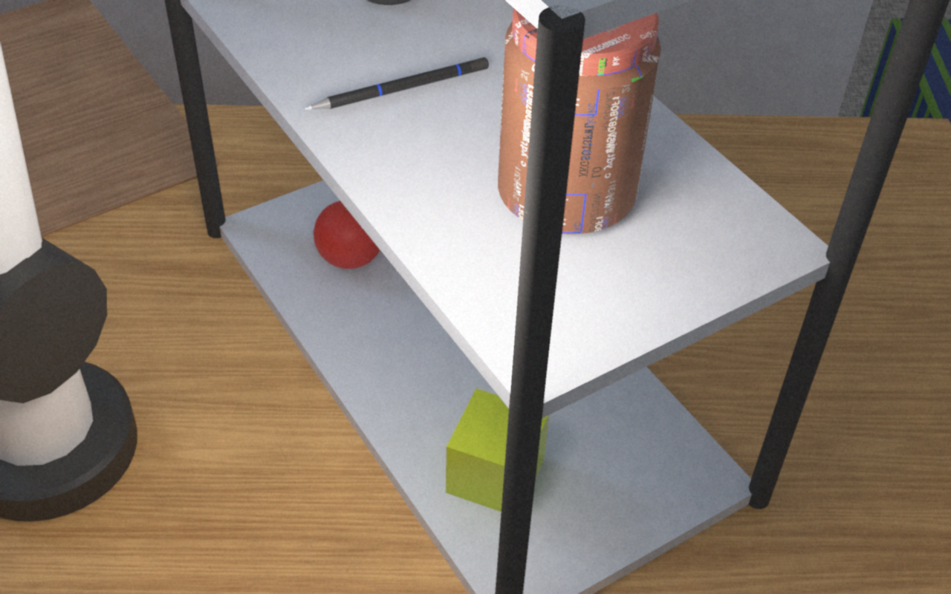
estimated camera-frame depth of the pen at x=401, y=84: 33.3 in
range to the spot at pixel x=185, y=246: 44.0 in
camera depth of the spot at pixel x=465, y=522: 35.6 in
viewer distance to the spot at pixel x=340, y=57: 34.6 in
